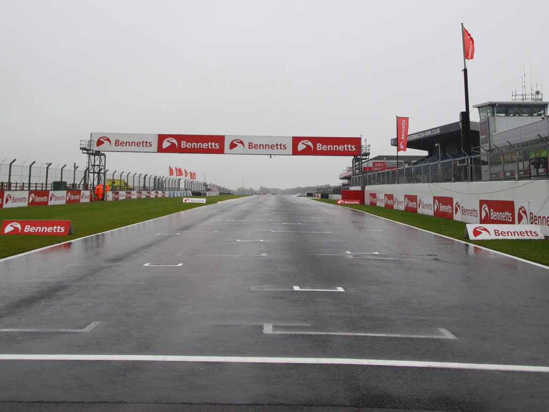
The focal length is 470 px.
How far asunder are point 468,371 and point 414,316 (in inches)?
72.7

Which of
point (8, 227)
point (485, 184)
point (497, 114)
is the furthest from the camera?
point (497, 114)

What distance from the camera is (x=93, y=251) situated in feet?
38.2

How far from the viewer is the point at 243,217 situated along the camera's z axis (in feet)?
89.2

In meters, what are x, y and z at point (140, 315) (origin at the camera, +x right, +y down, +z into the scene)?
(-1.64, 1.33, 5.66)

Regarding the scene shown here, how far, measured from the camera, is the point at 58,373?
377 cm

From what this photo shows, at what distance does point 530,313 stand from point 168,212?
27124 millimetres

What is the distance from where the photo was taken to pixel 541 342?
5.00 metres

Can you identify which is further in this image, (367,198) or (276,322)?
(367,198)

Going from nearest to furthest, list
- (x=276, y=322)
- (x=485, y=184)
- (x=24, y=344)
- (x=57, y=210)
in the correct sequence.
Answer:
1. (x=24, y=344)
2. (x=276, y=322)
3. (x=485, y=184)
4. (x=57, y=210)

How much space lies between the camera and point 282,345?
184 inches

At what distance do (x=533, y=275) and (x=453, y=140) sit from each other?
6278cm

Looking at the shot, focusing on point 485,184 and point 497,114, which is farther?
point 497,114

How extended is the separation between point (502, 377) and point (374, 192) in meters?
37.7

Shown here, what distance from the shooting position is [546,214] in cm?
1520

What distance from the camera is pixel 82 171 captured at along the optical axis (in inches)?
1733

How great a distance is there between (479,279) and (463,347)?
14.0 ft

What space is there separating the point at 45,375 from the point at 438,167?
2386cm

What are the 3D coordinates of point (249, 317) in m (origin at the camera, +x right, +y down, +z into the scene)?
(-0.31, 1.35, 5.72)

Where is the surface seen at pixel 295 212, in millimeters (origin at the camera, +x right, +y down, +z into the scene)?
(1380, 473, 32135)

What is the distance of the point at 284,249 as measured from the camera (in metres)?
12.5

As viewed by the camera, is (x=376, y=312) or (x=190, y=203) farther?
(x=190, y=203)

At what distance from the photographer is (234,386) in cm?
364
